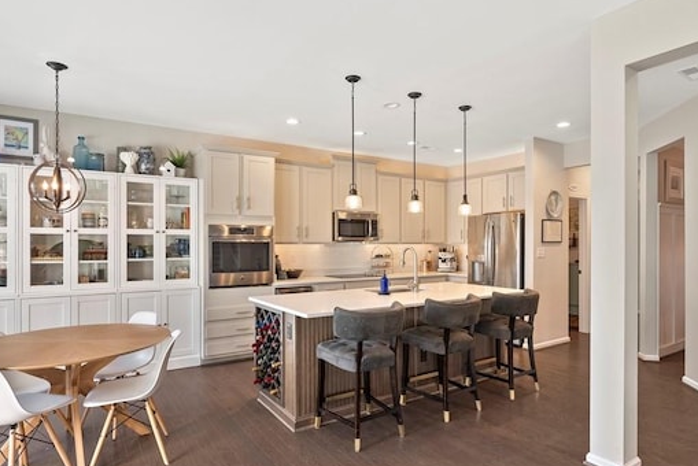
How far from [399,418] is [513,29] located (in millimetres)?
2678

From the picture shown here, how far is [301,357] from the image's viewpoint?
3139mm

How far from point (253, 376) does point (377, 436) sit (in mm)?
1866

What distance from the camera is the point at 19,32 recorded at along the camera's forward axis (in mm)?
2761

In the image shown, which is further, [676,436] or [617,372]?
[676,436]

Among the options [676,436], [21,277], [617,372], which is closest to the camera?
[617,372]

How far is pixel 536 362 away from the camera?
15.8ft

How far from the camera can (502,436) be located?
297 cm

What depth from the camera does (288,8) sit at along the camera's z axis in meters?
2.49

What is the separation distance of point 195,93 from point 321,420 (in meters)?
2.98

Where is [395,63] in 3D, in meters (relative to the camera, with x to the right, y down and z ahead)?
(0.35, -1.25, 3.21)

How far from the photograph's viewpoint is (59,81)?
357cm

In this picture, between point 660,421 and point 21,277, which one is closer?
point 660,421

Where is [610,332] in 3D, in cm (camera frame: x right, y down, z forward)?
(153, 58, 246)

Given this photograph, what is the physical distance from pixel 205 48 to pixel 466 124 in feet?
9.44

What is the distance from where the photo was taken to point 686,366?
412cm

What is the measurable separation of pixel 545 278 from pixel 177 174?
15.4 ft

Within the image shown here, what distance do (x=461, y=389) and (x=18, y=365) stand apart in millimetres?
3008

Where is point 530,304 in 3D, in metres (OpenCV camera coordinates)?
(1.59, 0.64, 3.71)

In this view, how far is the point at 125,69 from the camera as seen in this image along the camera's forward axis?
3.33 metres

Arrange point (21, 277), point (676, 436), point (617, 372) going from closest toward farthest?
1. point (617, 372)
2. point (676, 436)
3. point (21, 277)

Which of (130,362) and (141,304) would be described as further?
(141,304)

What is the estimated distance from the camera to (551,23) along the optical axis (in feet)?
8.70
